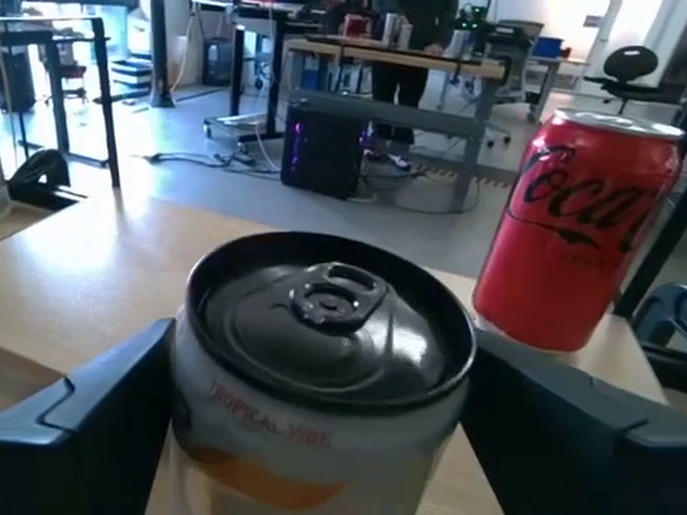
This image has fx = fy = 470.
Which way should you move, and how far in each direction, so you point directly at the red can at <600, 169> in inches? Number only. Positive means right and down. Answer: (5.3, -0.8)
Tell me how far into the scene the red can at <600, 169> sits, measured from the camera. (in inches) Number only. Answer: 8.1
